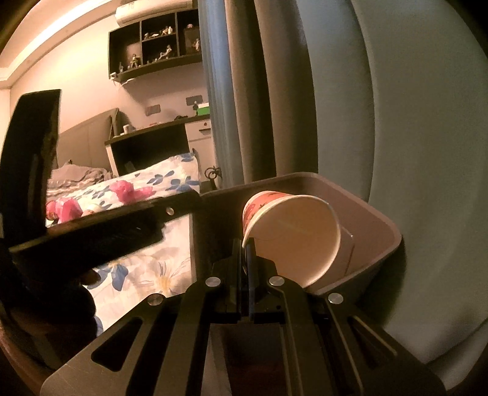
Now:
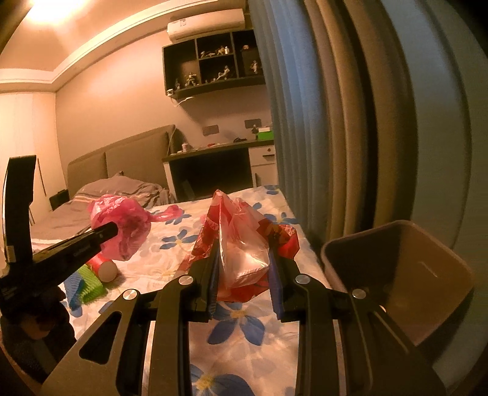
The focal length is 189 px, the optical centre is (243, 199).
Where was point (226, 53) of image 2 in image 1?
[169, 33]
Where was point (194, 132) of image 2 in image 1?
[137, 114]
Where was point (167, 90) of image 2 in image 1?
[110, 74]
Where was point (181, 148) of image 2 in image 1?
[122, 130]
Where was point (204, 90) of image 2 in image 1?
[146, 71]
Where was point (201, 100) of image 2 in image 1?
[143, 82]
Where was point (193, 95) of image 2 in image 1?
[135, 76]
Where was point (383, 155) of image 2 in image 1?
[273, 104]
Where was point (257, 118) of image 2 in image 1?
[199, 95]
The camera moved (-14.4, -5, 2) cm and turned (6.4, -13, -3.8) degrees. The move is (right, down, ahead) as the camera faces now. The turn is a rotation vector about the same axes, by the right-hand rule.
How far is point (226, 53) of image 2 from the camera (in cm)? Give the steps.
Match in image 1: (169, 33)
Lens distortion: too large to triangulate
Depth ~ 143.4 cm
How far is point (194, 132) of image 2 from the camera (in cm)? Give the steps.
Match in image 1: (137, 114)
Lens distortion: too large to triangulate
Depth ~ 194.2 cm
